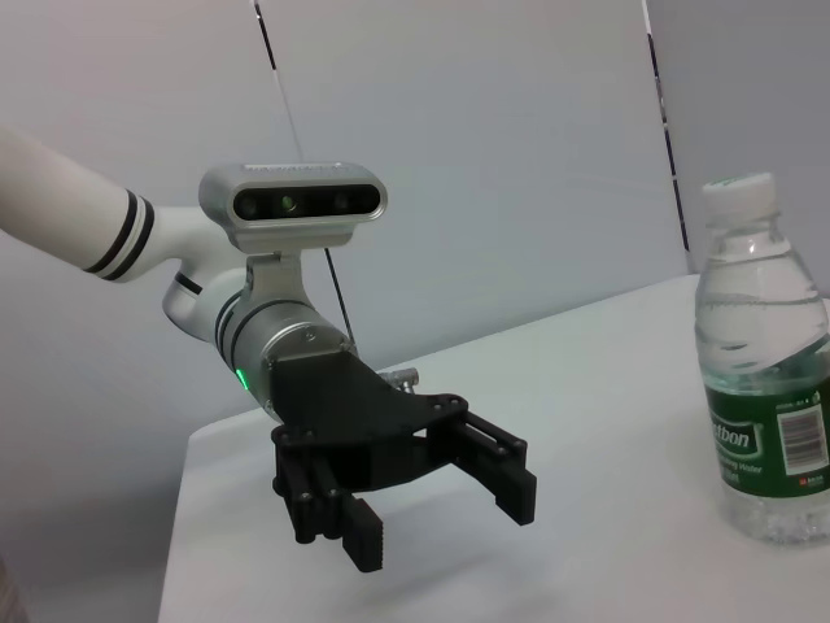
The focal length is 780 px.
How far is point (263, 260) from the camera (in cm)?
42.8
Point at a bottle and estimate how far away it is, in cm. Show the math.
Location: (769, 375)
Edges: (761, 174), (761, 540)
Size in the image = 540 - 174 = 366 px
True size ≈ 17.7 cm
Distance from the camera = focal length * true size / size in the image = 780 * 17.7 / 366 = 37.7 cm
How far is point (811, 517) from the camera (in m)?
0.372
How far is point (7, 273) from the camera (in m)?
0.769
